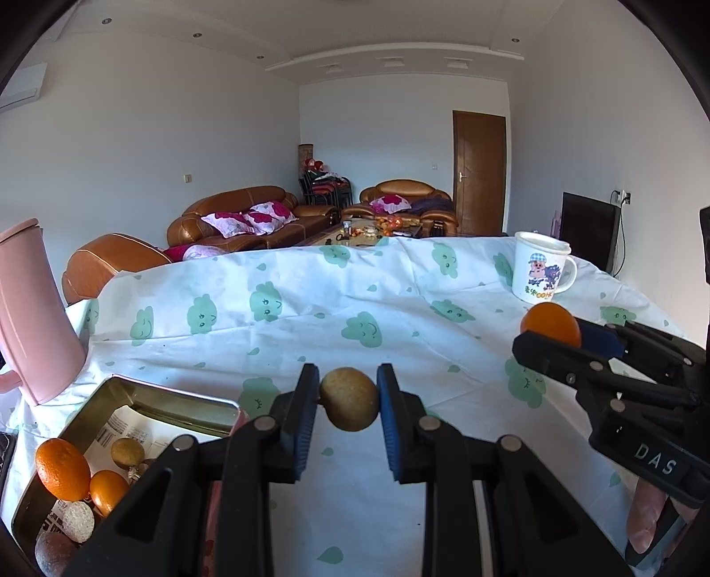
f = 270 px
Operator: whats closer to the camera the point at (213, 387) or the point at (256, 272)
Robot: point at (213, 387)
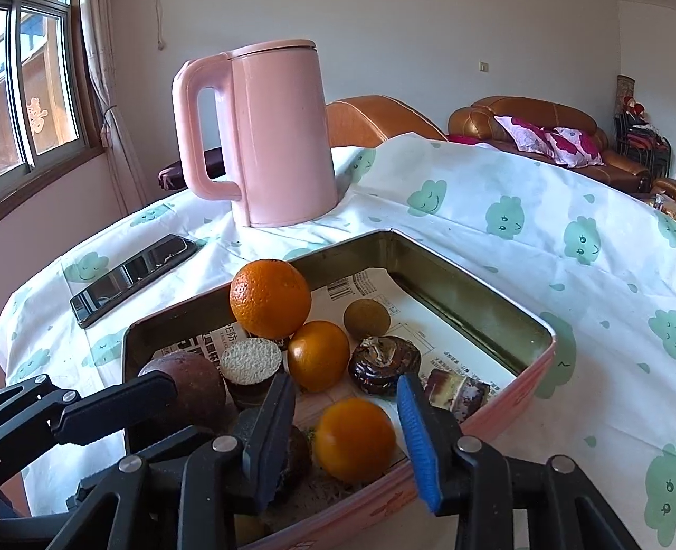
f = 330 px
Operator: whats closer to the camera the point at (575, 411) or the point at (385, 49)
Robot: point at (575, 411)
